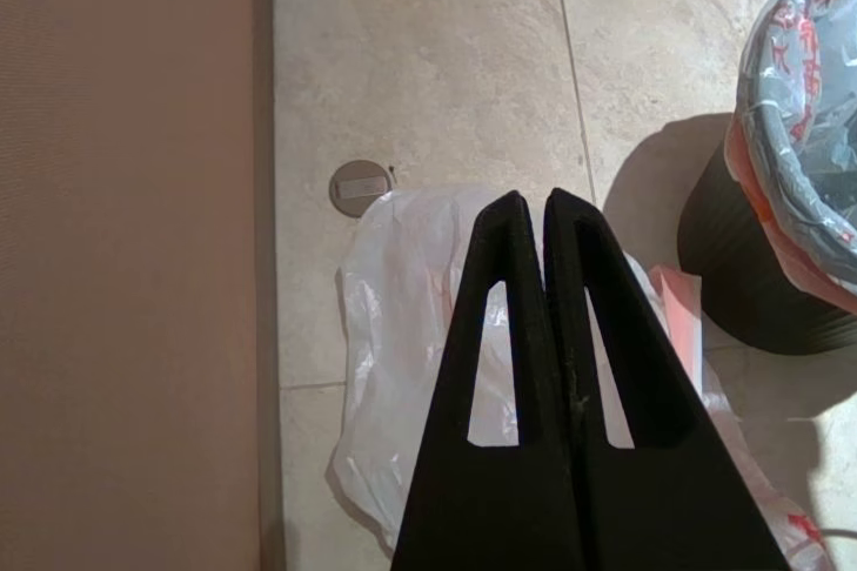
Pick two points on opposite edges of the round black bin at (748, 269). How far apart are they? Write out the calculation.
Real size: about 17.5 cm
Edge pixels: (686, 201), (822, 350)
Size in the image = sqrt((822 - 686)^2 + (350 - 201)^2) = 202 px
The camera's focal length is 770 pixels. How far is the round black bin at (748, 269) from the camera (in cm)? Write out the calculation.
Distance from the camera = focal length * real size / size in the image = 770 * 17.5 / 202 = 66.7 cm
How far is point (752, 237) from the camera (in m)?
0.564
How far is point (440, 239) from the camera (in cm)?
66.5
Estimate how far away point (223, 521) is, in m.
0.505
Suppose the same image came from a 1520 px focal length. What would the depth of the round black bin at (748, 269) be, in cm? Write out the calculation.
Distance from the camera = focal length * real size / size in the image = 1520 * 17.5 / 202 = 131.7 cm
